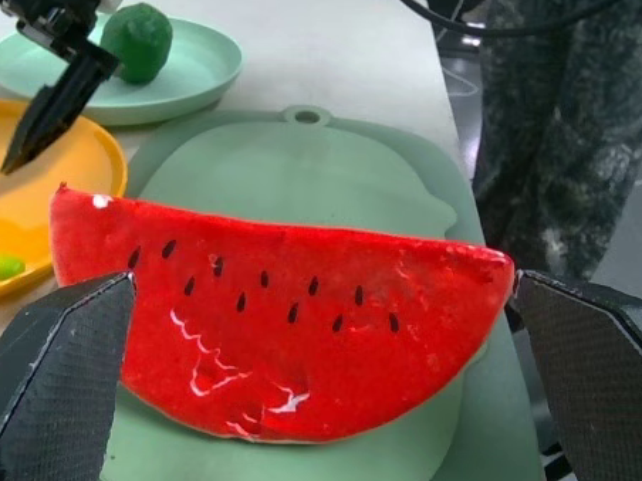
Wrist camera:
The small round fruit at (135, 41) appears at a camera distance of 40.3 centimetres.
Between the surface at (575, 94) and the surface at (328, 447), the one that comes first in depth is the surface at (328, 447).
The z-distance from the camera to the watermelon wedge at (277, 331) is 18.7 centimetres.
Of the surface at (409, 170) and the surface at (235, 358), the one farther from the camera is the surface at (409, 170).
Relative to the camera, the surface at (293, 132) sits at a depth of 39.3 centimetres.
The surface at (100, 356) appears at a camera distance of 8.1 centimetres.
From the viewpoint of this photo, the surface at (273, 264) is 18.3 centimetres away.
